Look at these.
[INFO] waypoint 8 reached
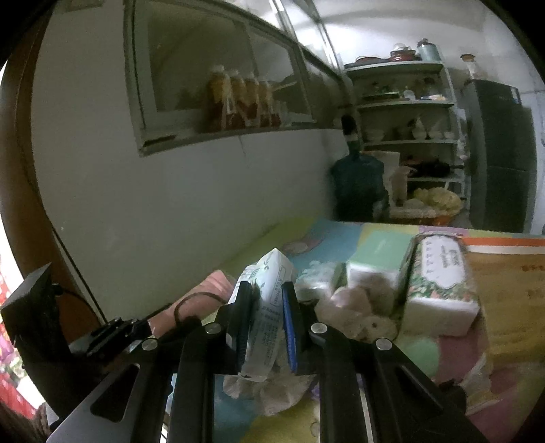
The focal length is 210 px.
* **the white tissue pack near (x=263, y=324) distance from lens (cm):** 11.1
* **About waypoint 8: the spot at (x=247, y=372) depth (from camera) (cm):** 9.7
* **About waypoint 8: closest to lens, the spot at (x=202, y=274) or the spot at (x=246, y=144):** spot at (x=202, y=274)
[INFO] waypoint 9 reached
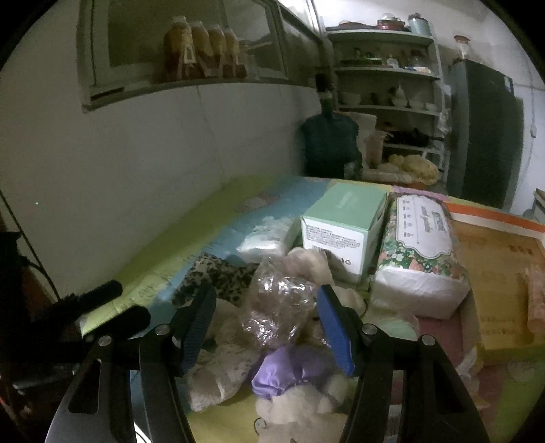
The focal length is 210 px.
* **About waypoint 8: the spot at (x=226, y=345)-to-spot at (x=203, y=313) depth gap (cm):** 9.9
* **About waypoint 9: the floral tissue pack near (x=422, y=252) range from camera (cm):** 12.9
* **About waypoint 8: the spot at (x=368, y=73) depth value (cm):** 137.5
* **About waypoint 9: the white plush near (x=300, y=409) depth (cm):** 8.4
